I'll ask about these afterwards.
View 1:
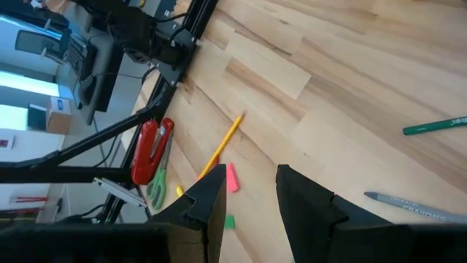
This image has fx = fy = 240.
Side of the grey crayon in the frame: right.
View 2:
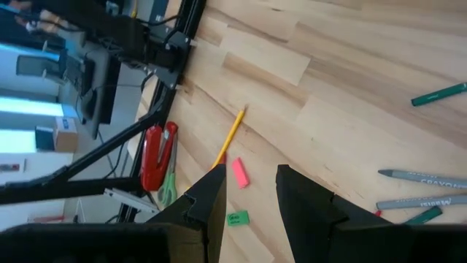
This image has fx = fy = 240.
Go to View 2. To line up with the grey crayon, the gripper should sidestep right.
